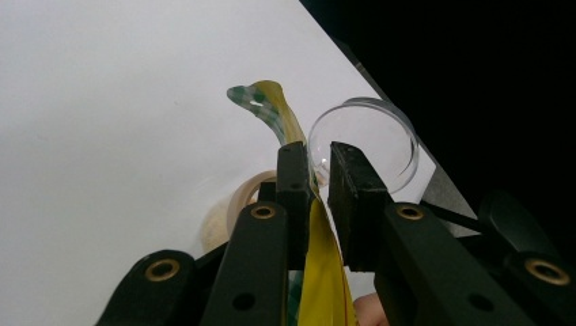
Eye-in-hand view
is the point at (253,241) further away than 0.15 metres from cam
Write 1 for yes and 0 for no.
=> 0
